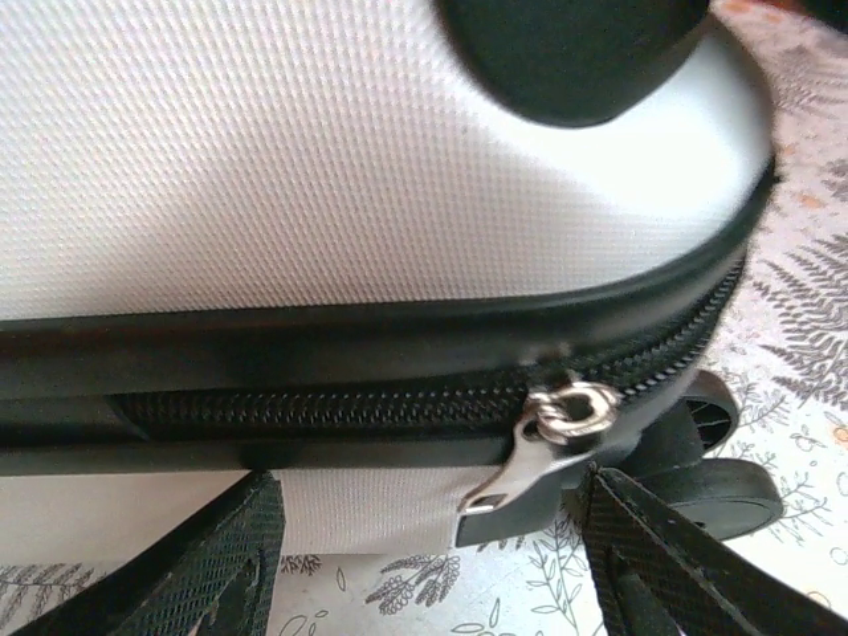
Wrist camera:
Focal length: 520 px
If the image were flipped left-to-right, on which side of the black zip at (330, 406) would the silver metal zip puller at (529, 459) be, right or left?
Left
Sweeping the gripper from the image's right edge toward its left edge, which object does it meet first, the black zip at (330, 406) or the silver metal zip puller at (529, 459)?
The silver metal zip puller
